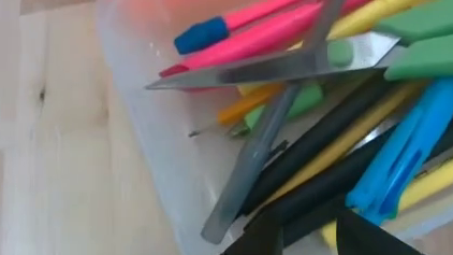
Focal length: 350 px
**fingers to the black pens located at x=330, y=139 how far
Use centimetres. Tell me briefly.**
Looks like 4.1 centimetres.

